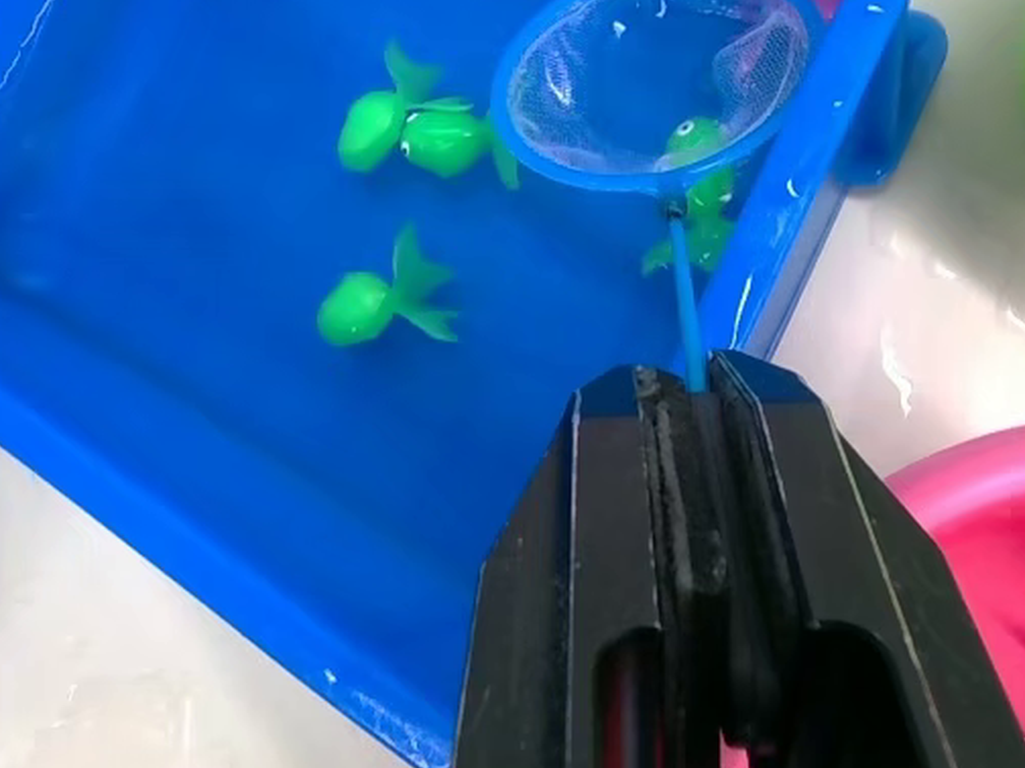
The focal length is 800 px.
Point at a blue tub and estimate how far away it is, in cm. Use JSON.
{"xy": [161, 45], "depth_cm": 28.1}
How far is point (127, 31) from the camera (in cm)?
27.7
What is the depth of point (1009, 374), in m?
0.191
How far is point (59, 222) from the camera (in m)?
0.270
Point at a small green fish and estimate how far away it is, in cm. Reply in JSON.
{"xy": [442, 143], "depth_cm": 21.3}
